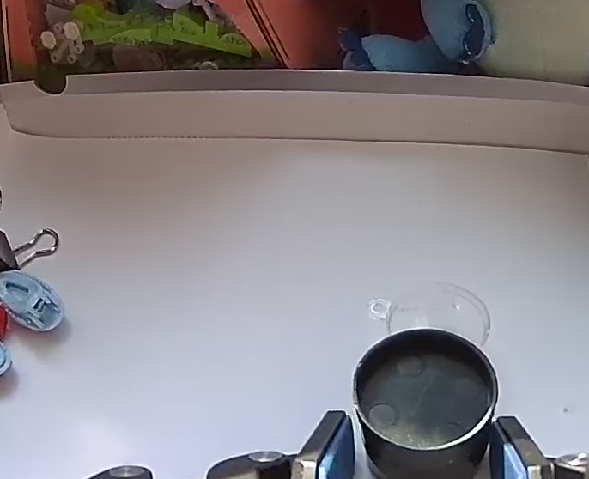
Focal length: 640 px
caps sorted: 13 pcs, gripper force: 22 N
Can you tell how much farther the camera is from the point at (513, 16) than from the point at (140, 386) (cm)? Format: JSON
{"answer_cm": 3.5}
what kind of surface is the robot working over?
A plain, smooth white surface with a raised edge along the back.
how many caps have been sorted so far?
13 pcs
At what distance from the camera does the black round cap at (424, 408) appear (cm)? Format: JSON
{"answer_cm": 12.8}
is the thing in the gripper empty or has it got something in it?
It looks empty, with its open side showing.
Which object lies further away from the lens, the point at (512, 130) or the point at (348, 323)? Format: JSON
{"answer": "point at (512, 130)"}
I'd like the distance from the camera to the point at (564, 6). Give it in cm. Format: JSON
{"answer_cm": 22.1}
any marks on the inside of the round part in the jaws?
Yes, there are a few faint round marks on its inner face.
